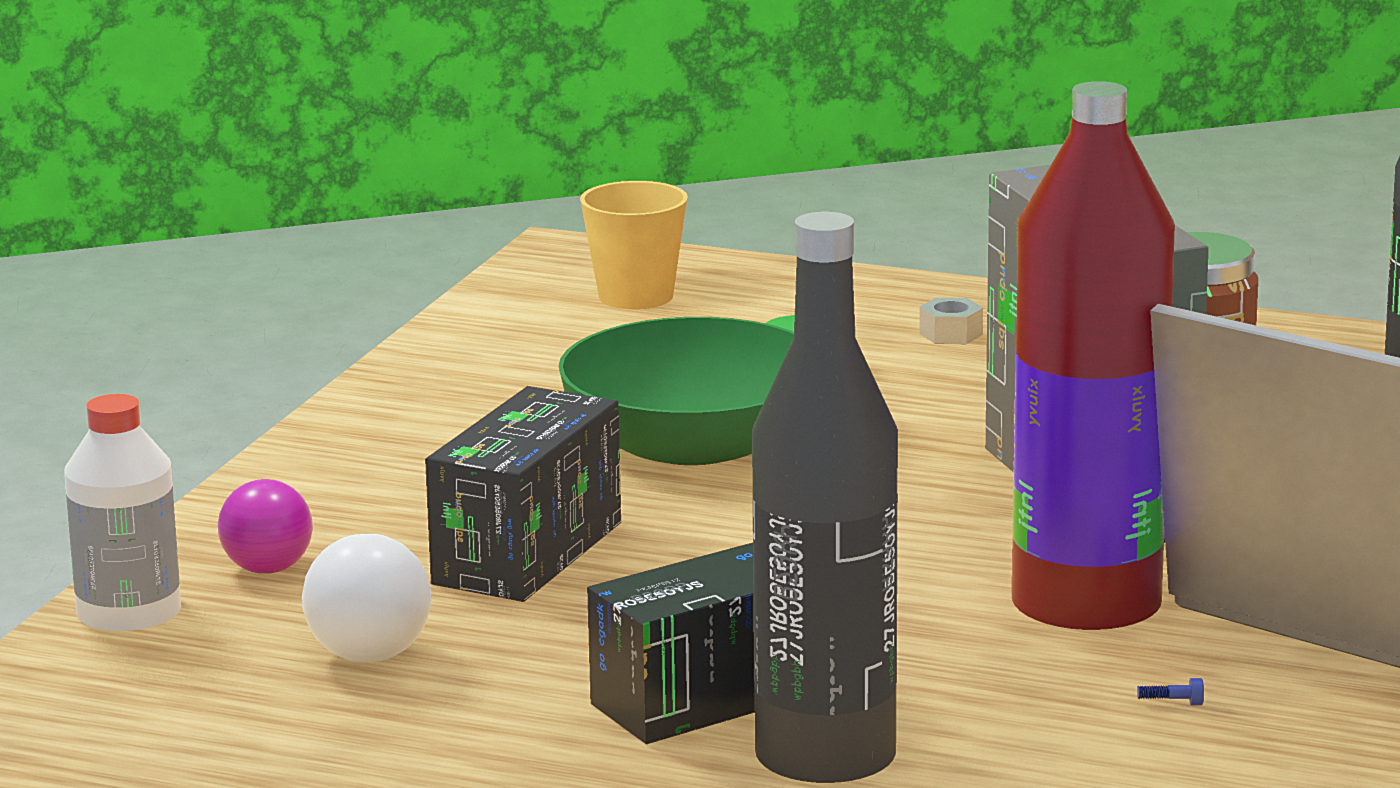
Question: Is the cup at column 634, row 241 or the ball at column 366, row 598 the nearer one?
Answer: the ball

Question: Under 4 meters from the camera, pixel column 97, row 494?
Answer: yes

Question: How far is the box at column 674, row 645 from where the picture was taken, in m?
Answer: 1.98 meters

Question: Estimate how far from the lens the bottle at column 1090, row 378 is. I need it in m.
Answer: 2.06 meters

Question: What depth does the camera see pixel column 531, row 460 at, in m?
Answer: 2.15 meters

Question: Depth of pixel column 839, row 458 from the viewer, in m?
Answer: 1.88 meters

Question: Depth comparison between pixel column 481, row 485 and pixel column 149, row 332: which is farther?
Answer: pixel column 149, row 332

